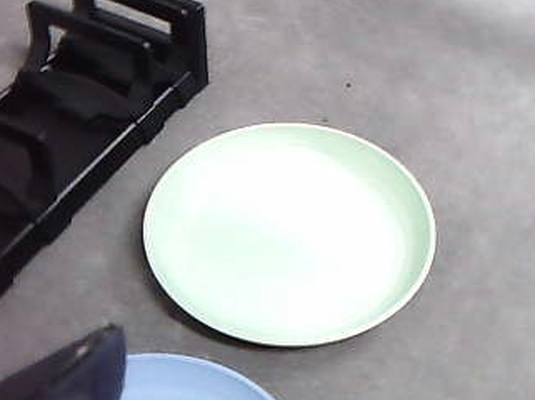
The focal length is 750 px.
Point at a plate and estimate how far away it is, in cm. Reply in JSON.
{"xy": [289, 234], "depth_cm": 54.5}
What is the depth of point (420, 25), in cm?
74.4
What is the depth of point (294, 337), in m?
0.487
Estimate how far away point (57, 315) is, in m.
0.481
